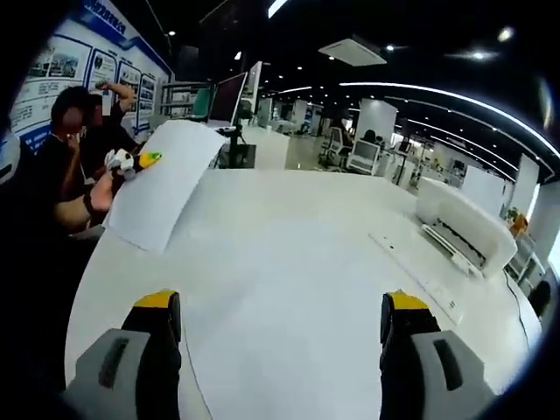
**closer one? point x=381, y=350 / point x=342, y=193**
point x=381, y=350

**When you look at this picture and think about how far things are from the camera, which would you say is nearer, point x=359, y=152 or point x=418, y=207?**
point x=418, y=207

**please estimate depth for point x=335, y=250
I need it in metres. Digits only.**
0.322

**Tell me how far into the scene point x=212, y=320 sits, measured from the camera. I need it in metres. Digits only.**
0.174

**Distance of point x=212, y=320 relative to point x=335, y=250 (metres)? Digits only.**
0.238

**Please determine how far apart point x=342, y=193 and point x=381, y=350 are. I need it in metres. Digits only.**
0.501

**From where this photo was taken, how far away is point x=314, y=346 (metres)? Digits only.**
0.162

